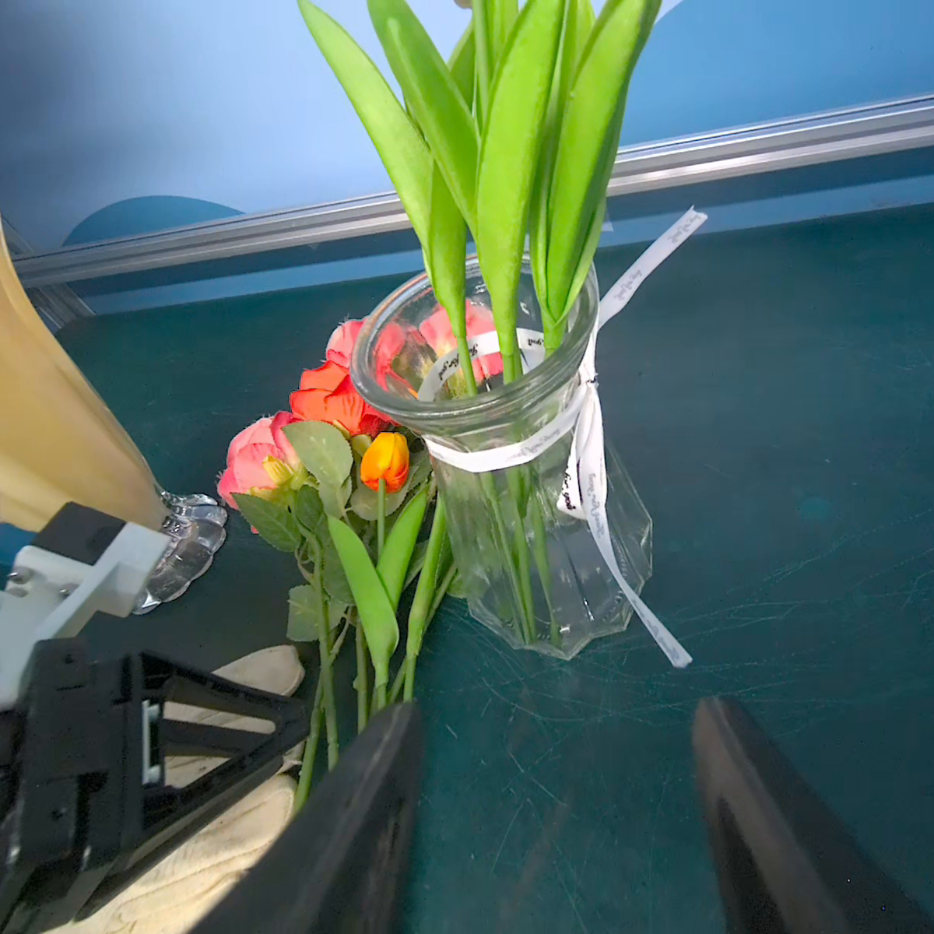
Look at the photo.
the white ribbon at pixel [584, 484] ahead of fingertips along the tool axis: 12.4 cm
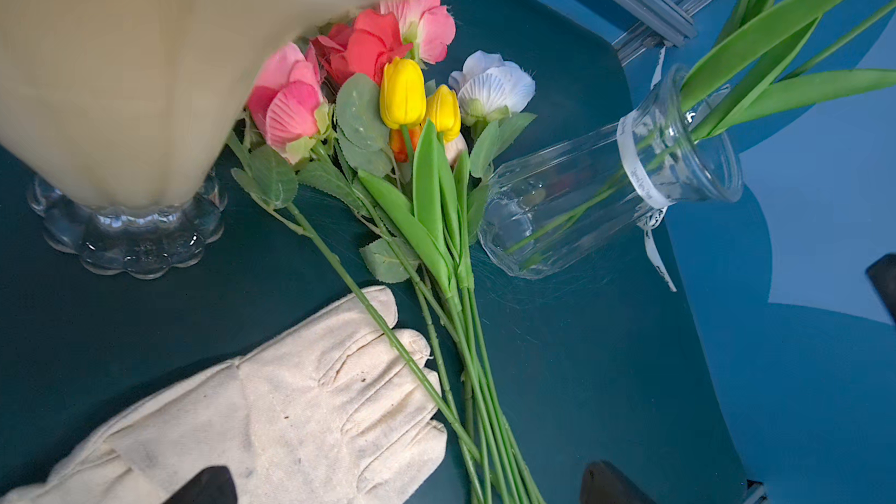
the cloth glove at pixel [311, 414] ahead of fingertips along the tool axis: 10.2 cm
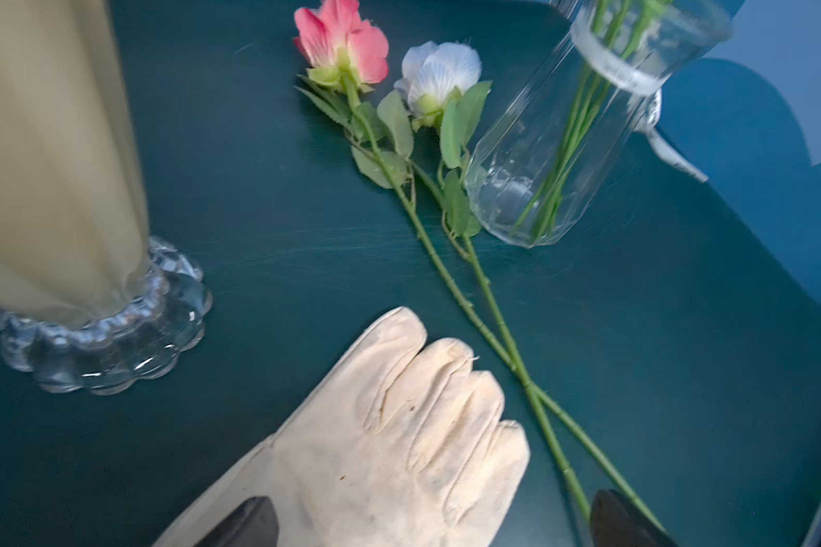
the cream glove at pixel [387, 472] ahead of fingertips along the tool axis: 7.3 cm
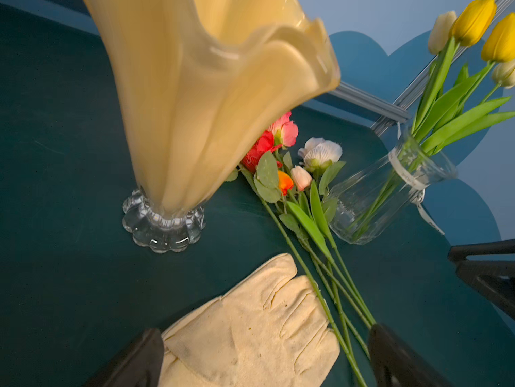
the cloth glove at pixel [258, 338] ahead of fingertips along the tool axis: 9.1 cm
